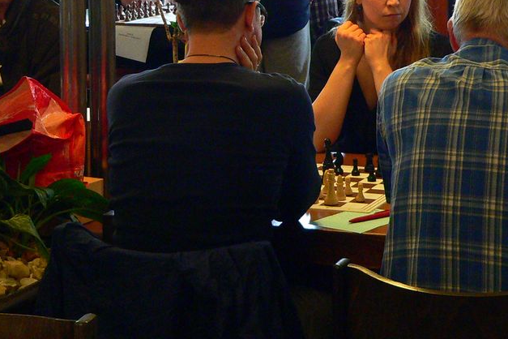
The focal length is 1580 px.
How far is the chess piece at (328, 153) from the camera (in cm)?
425.2
